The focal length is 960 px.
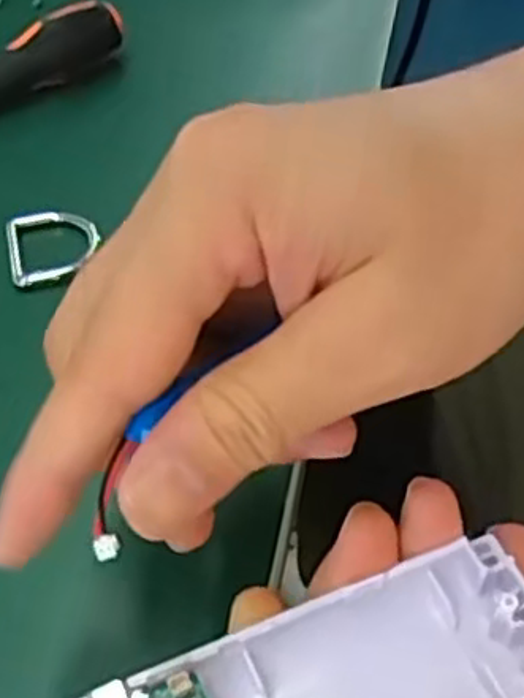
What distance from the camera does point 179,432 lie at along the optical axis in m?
0.197

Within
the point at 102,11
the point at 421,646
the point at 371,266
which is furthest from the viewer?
the point at 102,11

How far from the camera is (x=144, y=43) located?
43.6 centimetres

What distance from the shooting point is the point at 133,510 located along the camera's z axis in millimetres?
190

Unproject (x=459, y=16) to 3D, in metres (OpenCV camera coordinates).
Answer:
(0.433, -0.723, 2.164)

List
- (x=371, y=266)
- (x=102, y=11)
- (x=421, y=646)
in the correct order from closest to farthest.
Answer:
(x=371, y=266) < (x=421, y=646) < (x=102, y=11)

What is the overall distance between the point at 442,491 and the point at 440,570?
0.76 inches

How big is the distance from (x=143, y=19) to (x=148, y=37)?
0.011 meters

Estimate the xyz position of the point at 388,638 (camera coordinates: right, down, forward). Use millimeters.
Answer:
(30, 69, 226)

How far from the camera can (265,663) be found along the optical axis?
8.67 inches

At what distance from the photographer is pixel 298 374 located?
0.630 ft

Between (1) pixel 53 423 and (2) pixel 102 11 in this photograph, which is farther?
(2) pixel 102 11

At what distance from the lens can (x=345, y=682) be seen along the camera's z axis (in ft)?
0.723

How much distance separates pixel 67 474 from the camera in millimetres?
201

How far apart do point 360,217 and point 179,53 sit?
0.903 ft

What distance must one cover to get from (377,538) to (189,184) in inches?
3.75

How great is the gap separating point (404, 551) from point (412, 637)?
2.1 centimetres

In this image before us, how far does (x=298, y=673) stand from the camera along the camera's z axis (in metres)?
0.221

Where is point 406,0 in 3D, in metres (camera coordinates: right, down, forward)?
(0.069, -0.166, 0.473)

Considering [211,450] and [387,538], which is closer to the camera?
[211,450]

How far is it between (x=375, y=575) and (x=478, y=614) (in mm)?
29

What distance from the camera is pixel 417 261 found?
18.4 cm
